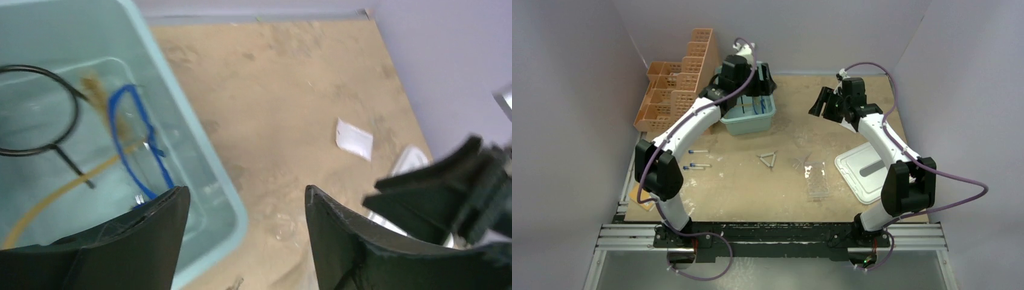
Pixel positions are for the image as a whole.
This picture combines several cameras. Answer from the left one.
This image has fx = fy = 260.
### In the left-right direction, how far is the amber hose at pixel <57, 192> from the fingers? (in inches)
Left by 9.4 in

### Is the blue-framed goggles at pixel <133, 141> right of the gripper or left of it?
Left

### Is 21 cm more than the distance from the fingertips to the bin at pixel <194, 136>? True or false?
True

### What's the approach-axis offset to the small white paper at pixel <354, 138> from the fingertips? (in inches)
11.6 in

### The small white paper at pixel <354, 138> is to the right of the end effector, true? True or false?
True

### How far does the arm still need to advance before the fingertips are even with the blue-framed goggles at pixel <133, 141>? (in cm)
15.4 cm

